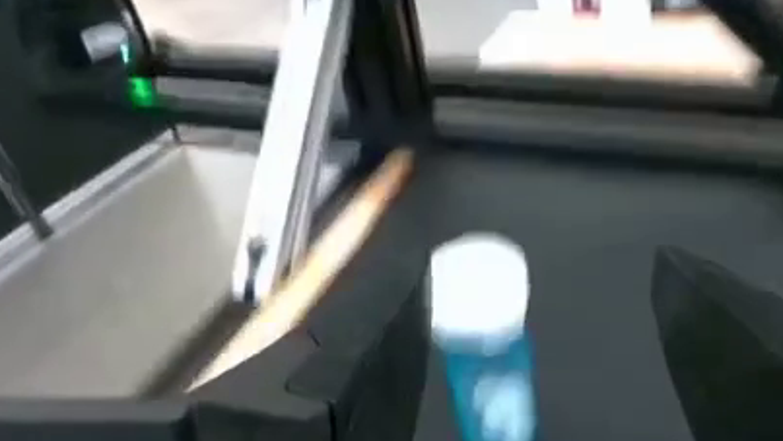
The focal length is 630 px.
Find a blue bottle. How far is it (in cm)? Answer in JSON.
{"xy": [480, 274], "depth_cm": 15.1}
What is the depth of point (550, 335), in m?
0.210
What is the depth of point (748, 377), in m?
0.075
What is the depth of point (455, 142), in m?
0.315
